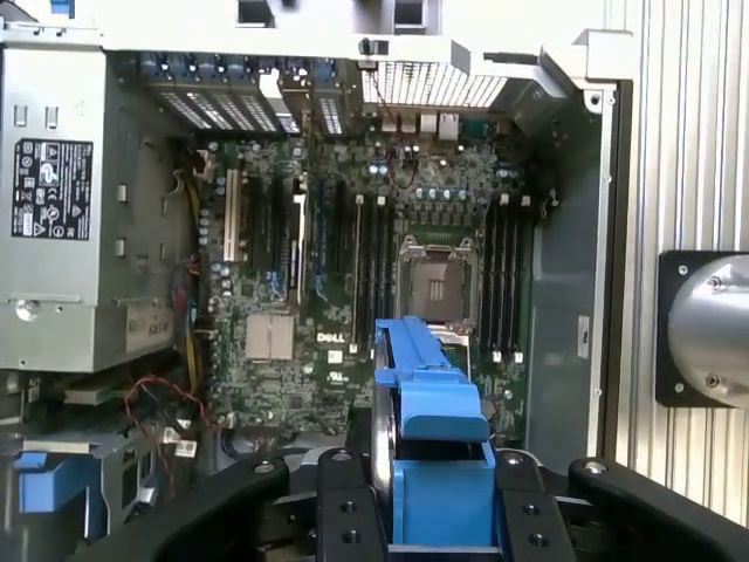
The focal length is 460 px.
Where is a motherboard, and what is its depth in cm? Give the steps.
Pixel: (329, 237)
Opposite edges: (206, 283), (529, 283)
Size in pixels = 529 - 206 = 323 px
True size: about 31.1 cm
Depth = focal length * true size / size in pixels = 460 * 31.1 / 323 = 44.3 cm
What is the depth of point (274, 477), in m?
0.096
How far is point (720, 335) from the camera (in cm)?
41.4
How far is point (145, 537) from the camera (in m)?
0.077
